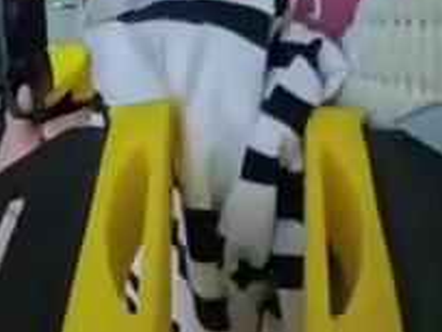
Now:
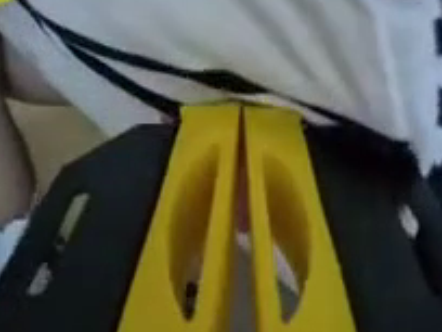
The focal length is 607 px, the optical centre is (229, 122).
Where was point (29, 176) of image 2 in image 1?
out of view
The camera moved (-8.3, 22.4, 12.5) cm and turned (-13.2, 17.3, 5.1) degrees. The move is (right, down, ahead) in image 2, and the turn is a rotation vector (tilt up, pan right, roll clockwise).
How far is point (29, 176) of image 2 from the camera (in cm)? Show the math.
Match in image 1: out of view, so can't triangulate
Estimated depth ≈ 54.1 cm
